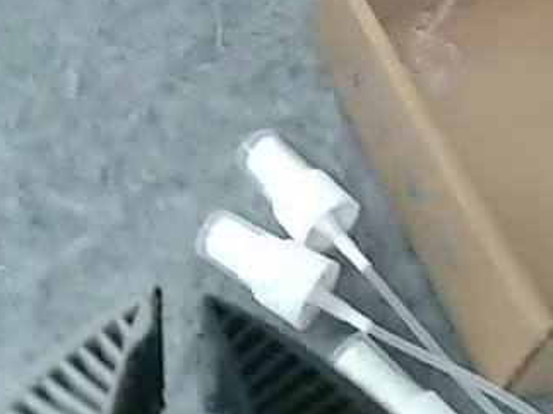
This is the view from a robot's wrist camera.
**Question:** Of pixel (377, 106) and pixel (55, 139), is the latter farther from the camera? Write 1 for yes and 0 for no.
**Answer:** 1

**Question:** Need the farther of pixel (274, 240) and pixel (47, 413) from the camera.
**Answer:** Pixel (274, 240).

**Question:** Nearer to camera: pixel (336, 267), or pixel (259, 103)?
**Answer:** Pixel (336, 267).

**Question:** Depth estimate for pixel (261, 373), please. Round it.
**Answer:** About 4 inches.

